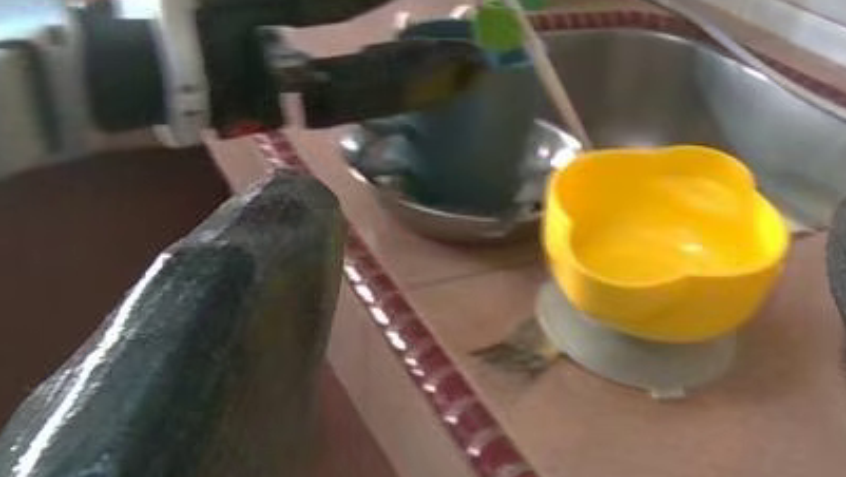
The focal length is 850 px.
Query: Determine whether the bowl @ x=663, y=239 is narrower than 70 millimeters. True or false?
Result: False
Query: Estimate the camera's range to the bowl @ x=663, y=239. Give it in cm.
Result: The bowl @ x=663, y=239 sits about 43 centimeters away.
